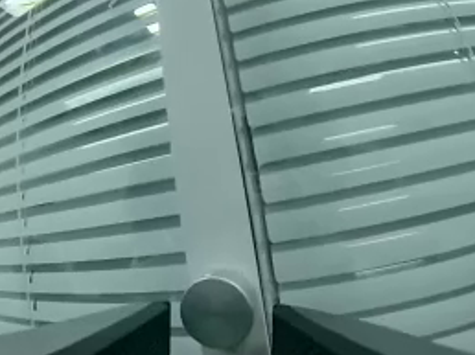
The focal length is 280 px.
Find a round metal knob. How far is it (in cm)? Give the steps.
Pixel: (218, 313)
Edge pixels: (183, 296), (249, 329)
Span in pixels = √((249 - 183)² + (329 - 296)²) = 74 px
Physical span ≈ 3.0 cm
Depth = focal length · physical span / span in pixels = 280 · 3.0 / 74 = 11.4 cm
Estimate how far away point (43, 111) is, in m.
0.204
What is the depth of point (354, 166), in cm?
14.5
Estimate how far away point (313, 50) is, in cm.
15.7
